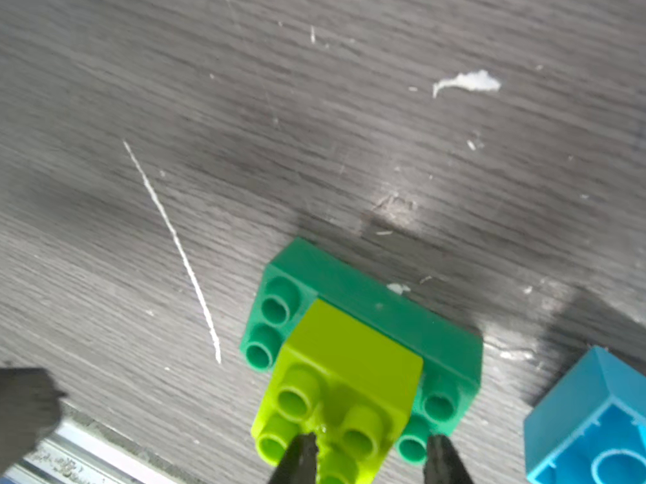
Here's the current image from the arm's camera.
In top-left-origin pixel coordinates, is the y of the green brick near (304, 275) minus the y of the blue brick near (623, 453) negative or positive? negative
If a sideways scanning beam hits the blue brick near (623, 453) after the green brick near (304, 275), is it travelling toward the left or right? right
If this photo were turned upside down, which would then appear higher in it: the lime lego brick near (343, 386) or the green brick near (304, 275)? the lime lego brick
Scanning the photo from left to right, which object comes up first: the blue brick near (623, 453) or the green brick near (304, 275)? the green brick
